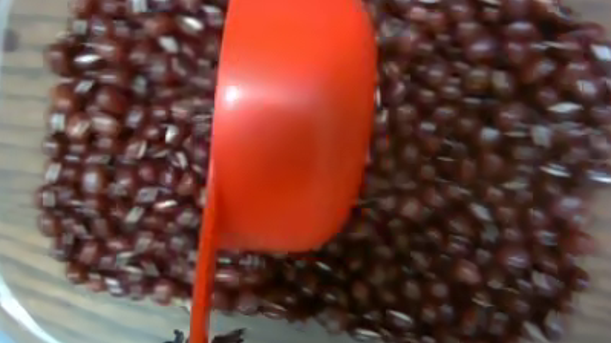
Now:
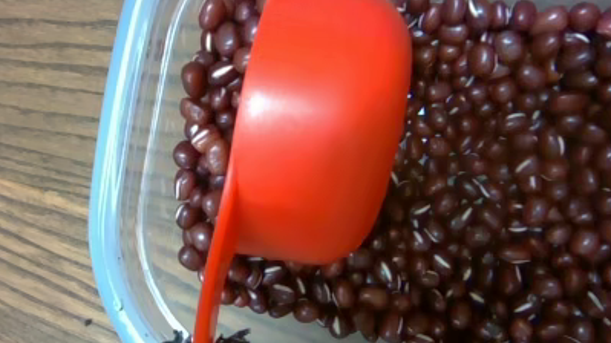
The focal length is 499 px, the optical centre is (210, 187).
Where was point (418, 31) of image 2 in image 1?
hidden
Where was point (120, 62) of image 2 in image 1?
out of view
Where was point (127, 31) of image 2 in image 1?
out of view
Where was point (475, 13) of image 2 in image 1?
out of view
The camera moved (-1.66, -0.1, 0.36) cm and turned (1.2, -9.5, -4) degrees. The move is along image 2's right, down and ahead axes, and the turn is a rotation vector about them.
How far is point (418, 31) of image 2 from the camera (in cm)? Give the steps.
In image 1: hidden, so can't triangulate
Depth ≈ 12.7 cm
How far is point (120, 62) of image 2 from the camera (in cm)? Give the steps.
In image 1: out of view, so can't triangulate
Depth ≈ 10.3 cm
